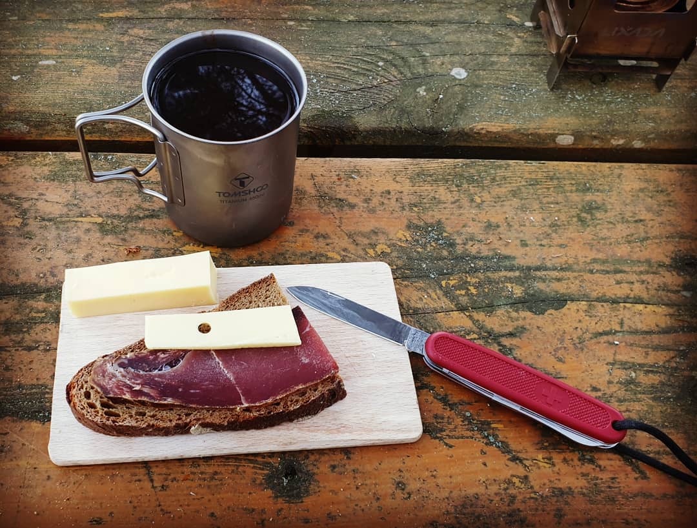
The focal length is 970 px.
Query: Need the wooden cutting board at [332, 426]'s length. Use cm. Number only.
Result: 17.7
Query: Estimate how far from the lens the titanium mug at [215, 167] is. Use cm. Number only.
Result: 46.2
Query: Depth estimate for the wooden cutting board at [332, 426], please. Use cm. Number only.
Result: 46.8
Query: What's the end-to-end length of the rectangular cheese slice at [223, 330], in cm? Number only.
Result: 7.3
Query: If you measured the slice of ham at [217, 373] with a tape, what would you get along its longest side, in cm? Number only.
Result: 11.5
